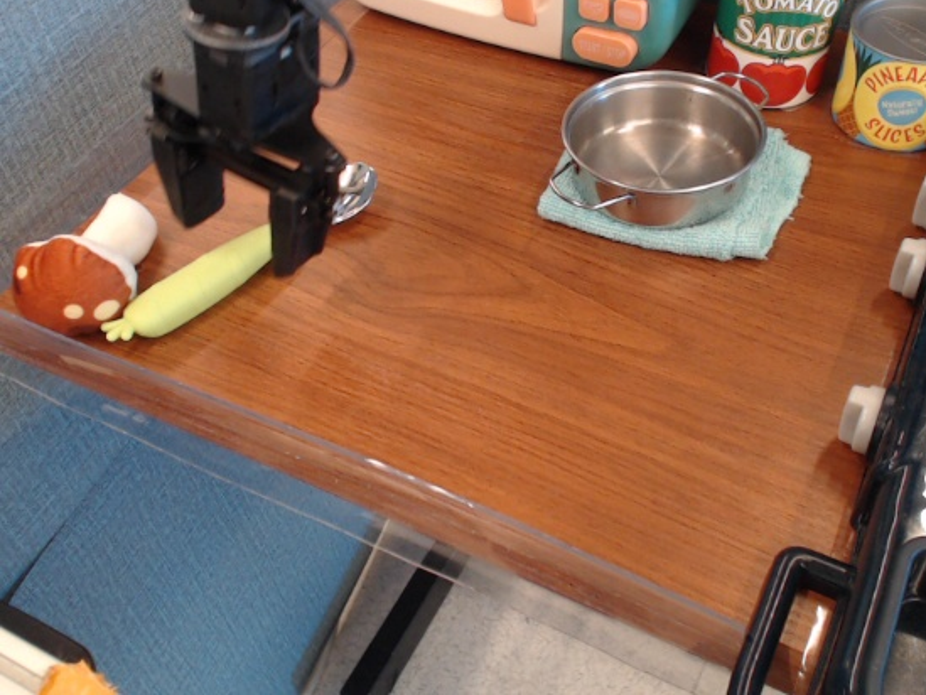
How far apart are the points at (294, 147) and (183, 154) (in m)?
0.060
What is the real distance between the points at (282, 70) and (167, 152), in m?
0.069
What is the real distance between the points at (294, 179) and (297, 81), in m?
0.042
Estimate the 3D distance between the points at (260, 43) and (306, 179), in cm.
5.9
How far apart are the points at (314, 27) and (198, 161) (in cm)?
8.6
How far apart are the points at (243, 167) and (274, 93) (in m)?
0.039
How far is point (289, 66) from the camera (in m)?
0.421
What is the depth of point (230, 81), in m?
0.405
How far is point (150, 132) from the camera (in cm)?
44.1
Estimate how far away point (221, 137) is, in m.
0.422
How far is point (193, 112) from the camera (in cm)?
42.7
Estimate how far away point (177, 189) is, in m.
0.455
